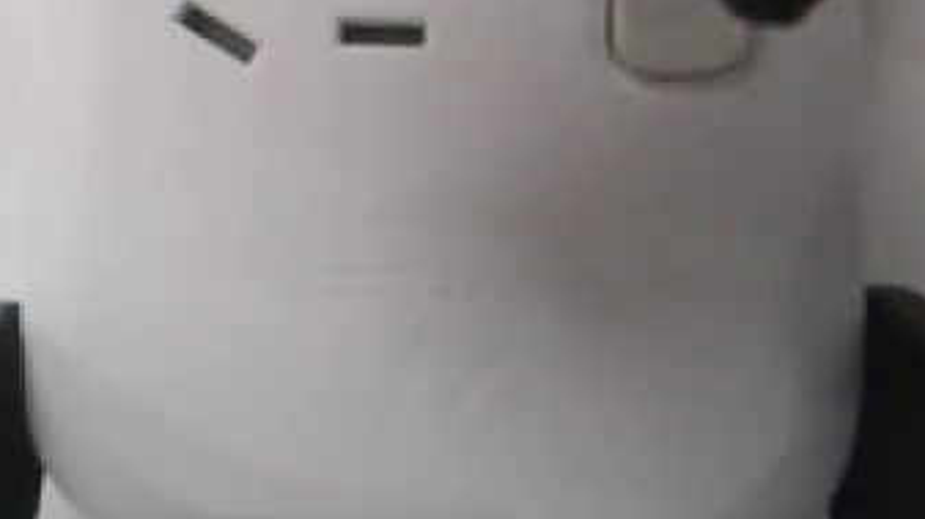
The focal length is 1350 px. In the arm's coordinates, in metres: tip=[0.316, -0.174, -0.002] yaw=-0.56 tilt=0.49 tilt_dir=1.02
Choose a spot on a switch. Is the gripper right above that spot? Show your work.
Switch: at (668, 26)
Spot straight below the gripper: (442, 447)
Offset right in the image ≈ 0.019 m
Offset up in the image ≈ 0.036 m
Image right, in the arm's axes = (cos(yaw), sin(yaw)) = (cos(-0.56), sin(-0.56)) = (0.847, -0.531)
Image up, in the arm's axes = (-sin(yaw), cos(yaw)) = (0.531, 0.847)
Move = offset right × image right + offset up × image up = 0.019 × (0.847, -0.531) + 0.036 × (0.531, 0.847) = (0.035, 0.020) m
Target = tip + move = (0.316, -0.174) + (0.035, 0.020) = (0.351, -0.154) m
Distance to move = √(0.035² + 0.020²) = 0.040 m
Lined up (within 0.02 m)? 0.040 ≥ 0.02, so no
